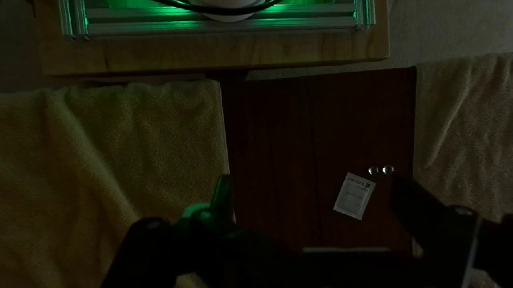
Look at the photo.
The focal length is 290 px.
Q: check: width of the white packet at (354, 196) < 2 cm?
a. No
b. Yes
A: a
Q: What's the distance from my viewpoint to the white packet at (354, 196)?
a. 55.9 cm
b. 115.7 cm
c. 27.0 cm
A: a
